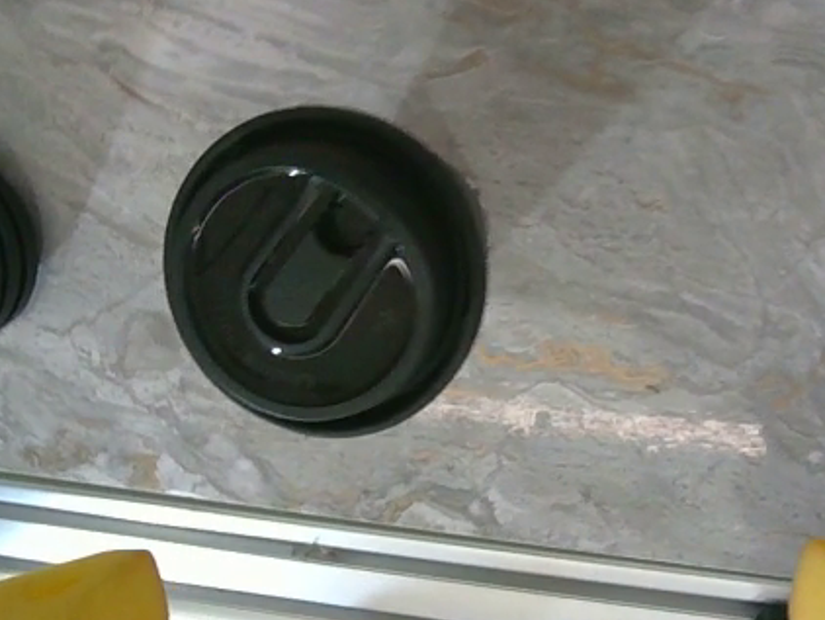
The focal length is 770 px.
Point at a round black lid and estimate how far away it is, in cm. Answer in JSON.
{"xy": [325, 268], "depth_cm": 18.8}
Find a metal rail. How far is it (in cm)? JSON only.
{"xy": [431, 548], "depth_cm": 33.8}
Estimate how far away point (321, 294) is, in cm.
19.0
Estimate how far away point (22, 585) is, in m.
0.081
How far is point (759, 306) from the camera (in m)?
0.293
